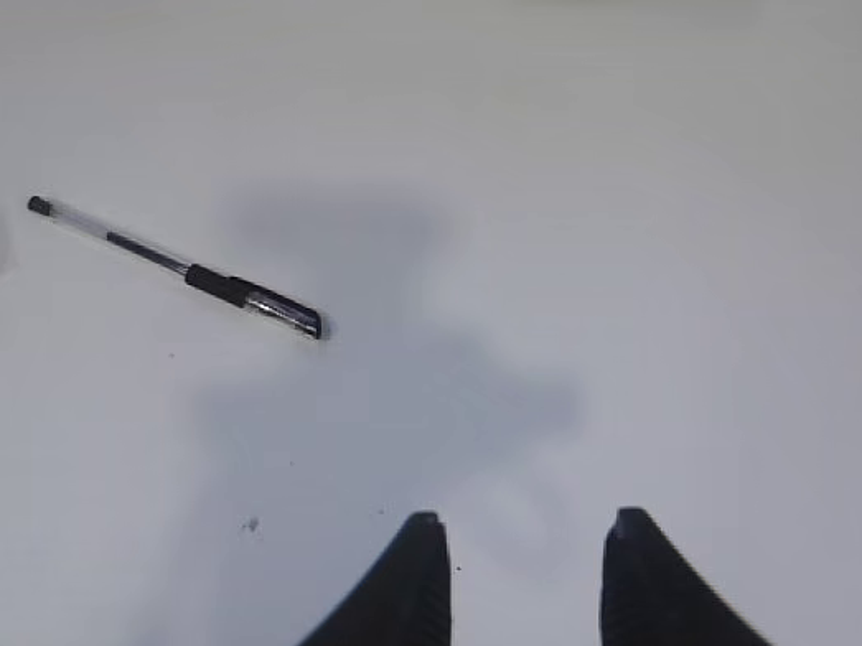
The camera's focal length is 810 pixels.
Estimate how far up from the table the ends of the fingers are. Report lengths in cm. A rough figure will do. The tips are 26 centimeters up.
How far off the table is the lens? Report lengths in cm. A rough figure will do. The camera is at 38 centimeters.
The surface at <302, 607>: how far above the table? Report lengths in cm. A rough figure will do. It's 0 centimeters up.
